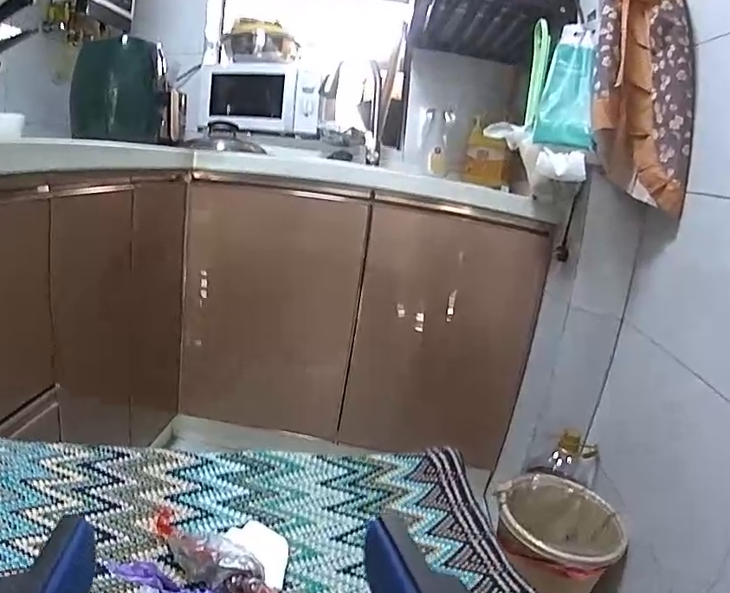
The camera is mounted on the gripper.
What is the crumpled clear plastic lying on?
The crumpled clear plastic is lying on a zigzag-patterned mat or cloth.
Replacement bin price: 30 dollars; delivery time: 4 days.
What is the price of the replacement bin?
30 dollars
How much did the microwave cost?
I can't tell the microwave's cost from a photo.
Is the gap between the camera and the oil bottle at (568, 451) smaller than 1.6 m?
Yes.
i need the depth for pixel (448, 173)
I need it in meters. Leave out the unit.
1.70
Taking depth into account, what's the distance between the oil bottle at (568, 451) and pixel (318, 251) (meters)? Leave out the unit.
0.74
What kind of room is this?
A kitchen
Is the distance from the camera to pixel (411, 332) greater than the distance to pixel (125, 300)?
Yes.
